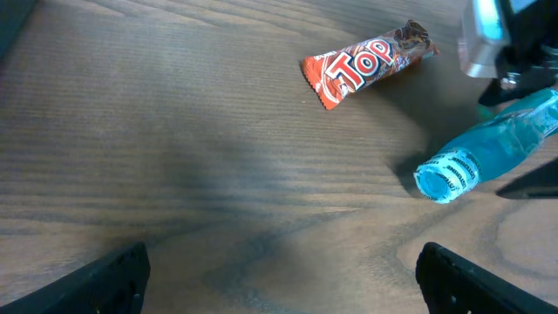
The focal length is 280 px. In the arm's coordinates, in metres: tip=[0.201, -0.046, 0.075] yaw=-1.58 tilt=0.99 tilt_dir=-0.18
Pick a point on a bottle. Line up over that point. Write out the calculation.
Bottle: at (491, 148)
Spot straight below the gripper: (240, 282)
Offset right in the picture ≈ 0.168 m
Offset up in the picture ≈ 0.090 m
Picture right, in the arm's axes = (cos(yaw), sin(yaw)) = (cos(-1.58), sin(-1.58)) = (-0.009, -1.000)
Picture up, in the arm's axes = (-sin(yaw), cos(yaw)) = (1.000, -0.009)
Move = offset right × picture right + offset up × picture up = 0.168 × (-0.009, -1.000) + 0.090 × (1.000, -0.009) = (0.088, -0.169) m
Target = tip + move = (0.201, -0.046) + (0.088, -0.169) = (0.289, -0.215) m
Distance to move = √(0.088² + (-0.169)²) = 0.191 m
Lined up before moving (within 0.02 m)? 0.191 ≥ 0.02, so no
